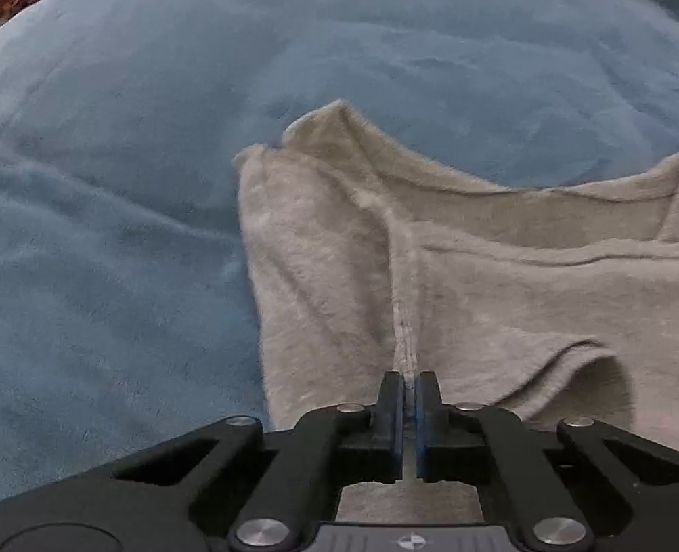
### Say the depth of the surface at (23,317). (Unit: centimetres) No need to be exact. Digits only.
20

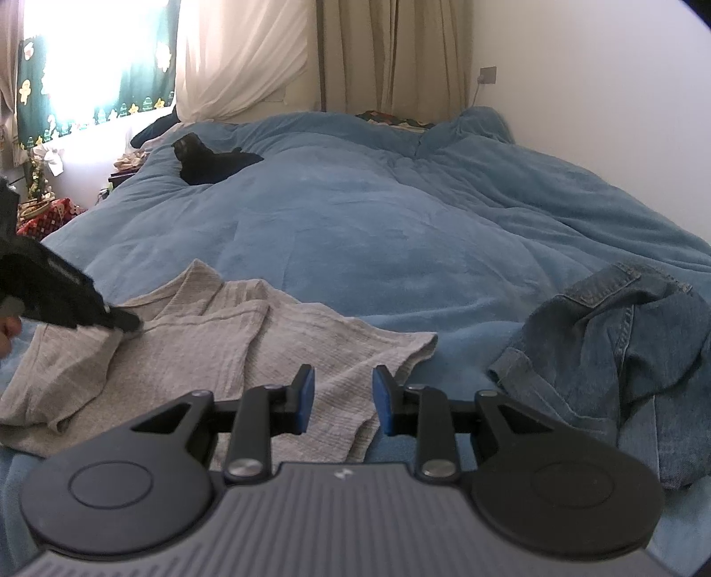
### Say the depth of the surface at (289,361). (Unit: centimetres) No need to be exact. Digits only.
26

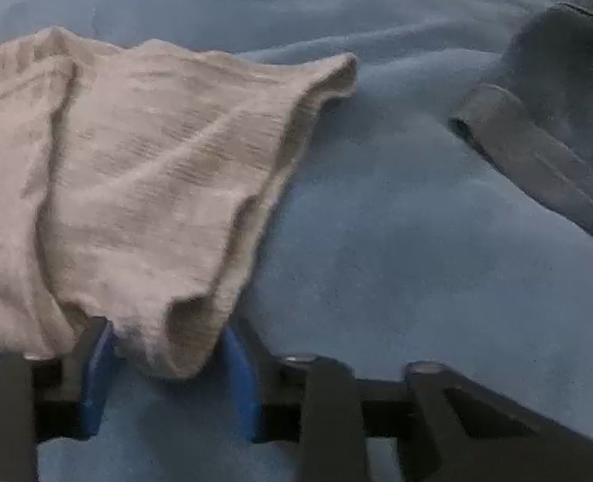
### Say the depth of the surface at (525,232). (Unit: centimetres) No need to be exact. Digits only.
22

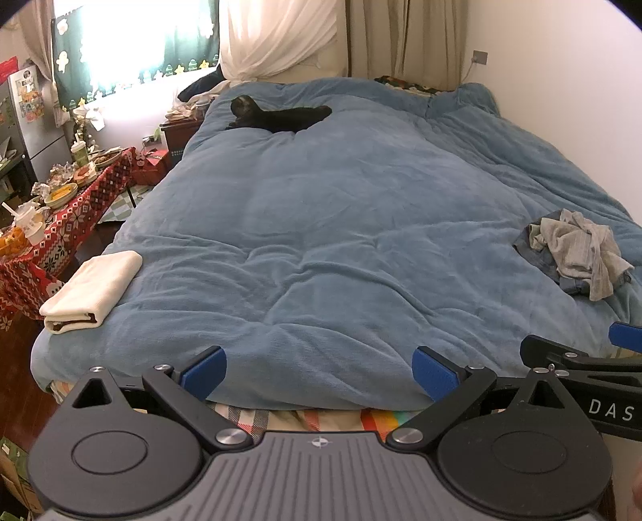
### Say the depth of the surface at (366,242). (Unit: centimetres) No need to be exact. Digits only.
66

